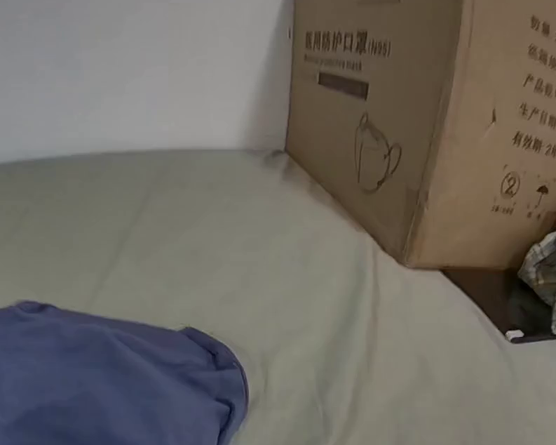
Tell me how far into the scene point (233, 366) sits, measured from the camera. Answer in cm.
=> Roughly 30.7 centimeters from the viewpoint.
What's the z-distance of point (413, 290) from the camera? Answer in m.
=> The depth is 0.486 meters.
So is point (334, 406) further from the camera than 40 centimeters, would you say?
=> nope
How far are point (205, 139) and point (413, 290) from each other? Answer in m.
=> That's roughly 0.679 meters.
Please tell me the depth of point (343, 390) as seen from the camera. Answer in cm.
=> It's about 31.2 centimeters away.
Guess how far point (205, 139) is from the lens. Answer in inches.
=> Roughly 39.2 inches from the viewpoint.
